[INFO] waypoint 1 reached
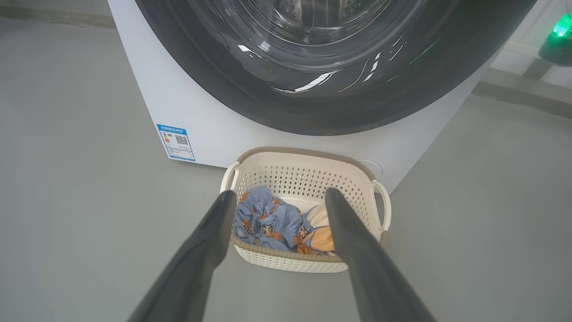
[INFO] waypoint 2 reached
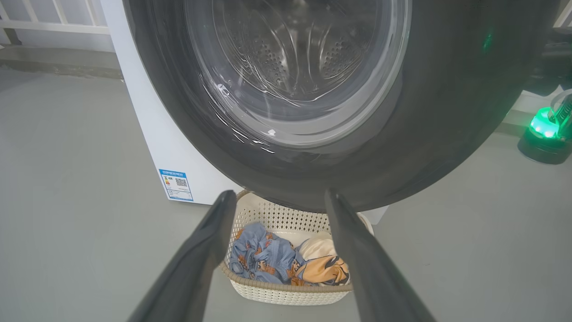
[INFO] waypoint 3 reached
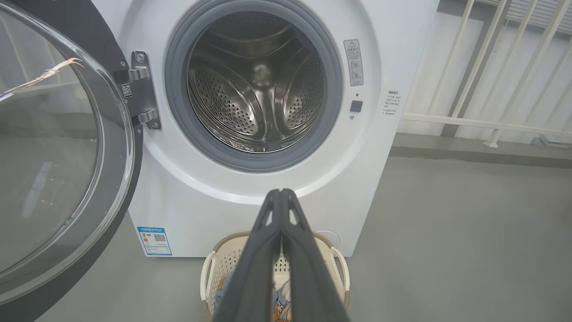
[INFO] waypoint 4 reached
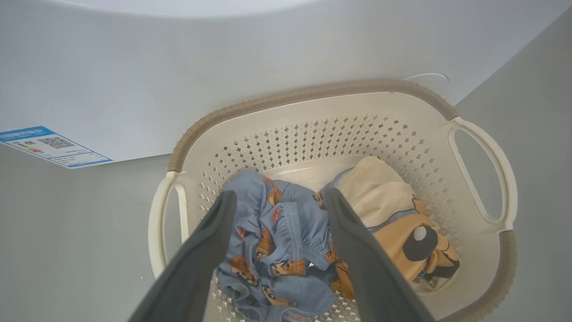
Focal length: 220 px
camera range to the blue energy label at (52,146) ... 24.4 cm
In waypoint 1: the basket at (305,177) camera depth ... 52.1 cm
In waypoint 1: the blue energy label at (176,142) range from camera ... 51.5 cm
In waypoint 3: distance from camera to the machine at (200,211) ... 52.3 cm
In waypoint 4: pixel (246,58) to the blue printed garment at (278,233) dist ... 17.2 cm
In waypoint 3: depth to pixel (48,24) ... 21.0 cm
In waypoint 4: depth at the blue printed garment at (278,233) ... 24.1 cm
